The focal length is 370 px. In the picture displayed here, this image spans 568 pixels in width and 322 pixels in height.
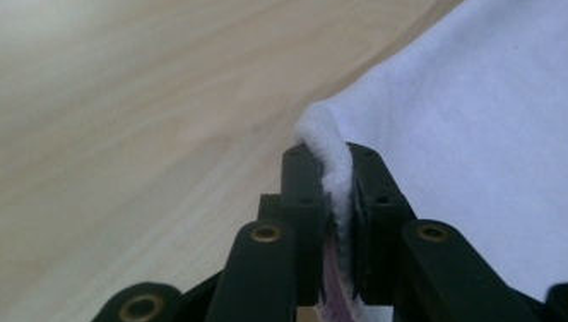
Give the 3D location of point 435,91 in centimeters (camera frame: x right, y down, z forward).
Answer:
(8.3, -3.8, 20.1)

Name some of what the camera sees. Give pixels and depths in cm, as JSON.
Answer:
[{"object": "towel", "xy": [527, 132], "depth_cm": 20.5}]

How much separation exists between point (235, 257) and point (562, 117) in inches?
9.26

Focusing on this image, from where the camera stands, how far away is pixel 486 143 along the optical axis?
195mm

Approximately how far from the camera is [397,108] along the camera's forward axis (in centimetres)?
18.6

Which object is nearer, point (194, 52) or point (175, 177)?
point (175, 177)

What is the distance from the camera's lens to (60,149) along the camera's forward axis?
0.151m

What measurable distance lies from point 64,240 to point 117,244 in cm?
1.8

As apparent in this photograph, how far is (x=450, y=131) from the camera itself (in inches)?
7.56

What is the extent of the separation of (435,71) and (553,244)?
4.17 inches

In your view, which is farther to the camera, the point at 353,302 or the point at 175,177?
the point at 175,177

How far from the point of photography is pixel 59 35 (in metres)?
0.178

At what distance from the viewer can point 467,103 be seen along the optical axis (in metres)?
0.203

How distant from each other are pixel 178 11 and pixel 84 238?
132 millimetres

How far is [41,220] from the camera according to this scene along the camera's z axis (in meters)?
0.136

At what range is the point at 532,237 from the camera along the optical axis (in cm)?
17.7

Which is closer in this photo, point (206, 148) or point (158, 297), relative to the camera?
point (158, 297)

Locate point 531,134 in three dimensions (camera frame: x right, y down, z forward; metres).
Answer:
(0.140, -0.015, 0.205)
